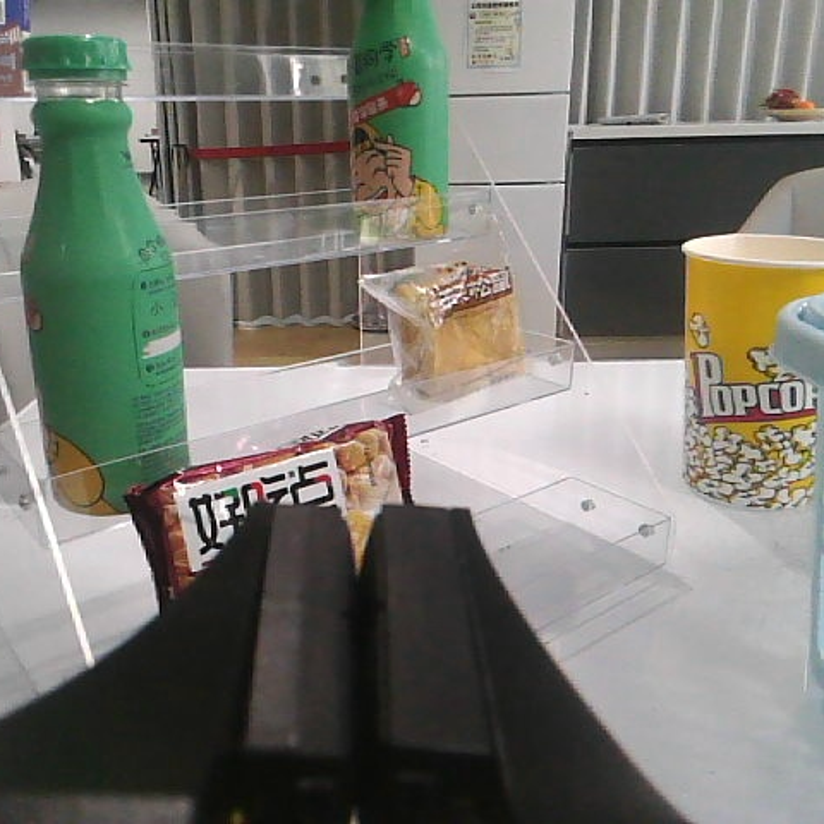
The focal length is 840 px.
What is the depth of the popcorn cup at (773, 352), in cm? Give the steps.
Physical size ≈ 19.6 cm
Endpoints: (762, 506), (782, 235)
Size in pixels = √((782 - 762)² + (506 - 235)²) = 272 px
Depth = focal length · physical size / size in pixels = 840 · 19.6 / 272 = 60.5 cm
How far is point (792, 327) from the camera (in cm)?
34.8
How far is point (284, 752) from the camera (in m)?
0.07
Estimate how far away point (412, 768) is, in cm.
6.9
